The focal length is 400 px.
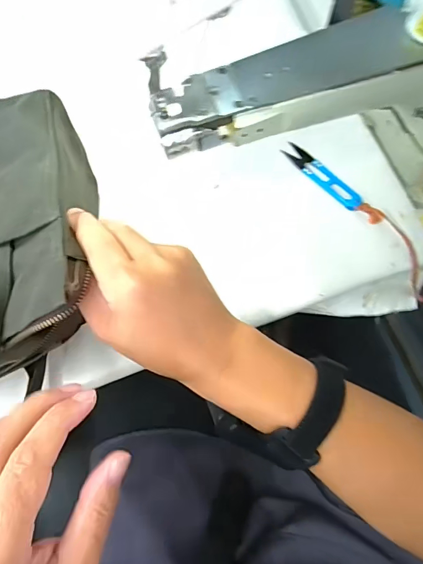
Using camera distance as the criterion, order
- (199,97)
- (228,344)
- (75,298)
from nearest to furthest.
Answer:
(75,298) → (228,344) → (199,97)

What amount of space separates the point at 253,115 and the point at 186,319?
162mm

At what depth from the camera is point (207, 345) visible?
25.3 cm

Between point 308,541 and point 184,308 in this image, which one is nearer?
point 184,308

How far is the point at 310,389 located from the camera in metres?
0.262

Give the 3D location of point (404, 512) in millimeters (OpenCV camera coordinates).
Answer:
(133, 158, 273)

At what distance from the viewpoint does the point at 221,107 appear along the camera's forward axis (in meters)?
0.288

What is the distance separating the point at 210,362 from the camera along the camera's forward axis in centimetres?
25.9

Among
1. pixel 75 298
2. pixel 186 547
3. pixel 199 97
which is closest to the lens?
pixel 75 298

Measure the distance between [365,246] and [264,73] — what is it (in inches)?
7.68

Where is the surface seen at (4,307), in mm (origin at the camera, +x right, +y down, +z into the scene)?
(-133, 16, 256)

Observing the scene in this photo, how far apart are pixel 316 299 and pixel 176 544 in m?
0.272

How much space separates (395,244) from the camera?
1.272ft

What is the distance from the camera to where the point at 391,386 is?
0.498 m

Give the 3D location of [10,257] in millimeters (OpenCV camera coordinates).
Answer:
(-134, -16, 266)

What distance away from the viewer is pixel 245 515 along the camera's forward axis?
452mm

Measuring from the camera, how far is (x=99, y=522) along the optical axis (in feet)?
0.694

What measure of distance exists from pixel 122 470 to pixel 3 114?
10.55 inches

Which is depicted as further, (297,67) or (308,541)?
(308,541)

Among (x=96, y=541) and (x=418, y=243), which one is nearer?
(x=96, y=541)

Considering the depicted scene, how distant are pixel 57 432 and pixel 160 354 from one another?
7.5 cm

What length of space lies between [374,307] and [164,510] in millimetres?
302

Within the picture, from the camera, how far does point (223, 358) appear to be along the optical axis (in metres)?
0.258
